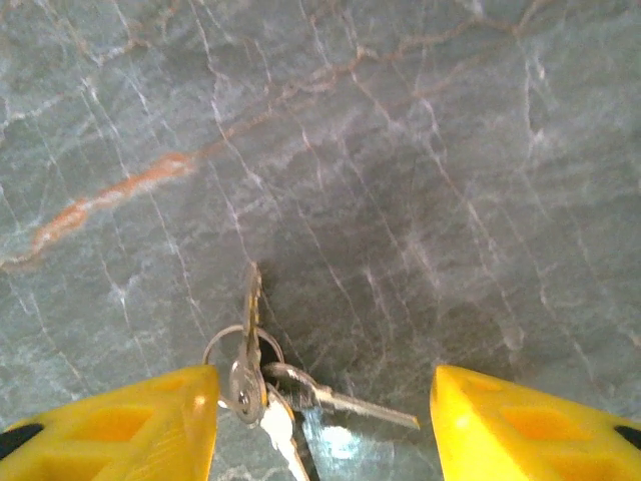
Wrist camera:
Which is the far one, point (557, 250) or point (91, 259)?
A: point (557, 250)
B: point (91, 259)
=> B
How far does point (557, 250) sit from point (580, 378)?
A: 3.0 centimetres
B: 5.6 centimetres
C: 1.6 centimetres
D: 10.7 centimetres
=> A
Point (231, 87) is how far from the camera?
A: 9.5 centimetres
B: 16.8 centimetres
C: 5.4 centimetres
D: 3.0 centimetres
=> A
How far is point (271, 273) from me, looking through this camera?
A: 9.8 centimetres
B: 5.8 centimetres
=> A
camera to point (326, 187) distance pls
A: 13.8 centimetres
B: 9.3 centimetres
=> B
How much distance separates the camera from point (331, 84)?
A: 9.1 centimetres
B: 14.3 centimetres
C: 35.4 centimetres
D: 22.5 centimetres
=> A
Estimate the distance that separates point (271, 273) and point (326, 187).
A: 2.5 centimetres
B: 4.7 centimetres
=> A
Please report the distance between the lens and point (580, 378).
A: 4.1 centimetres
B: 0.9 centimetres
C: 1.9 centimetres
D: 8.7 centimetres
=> D
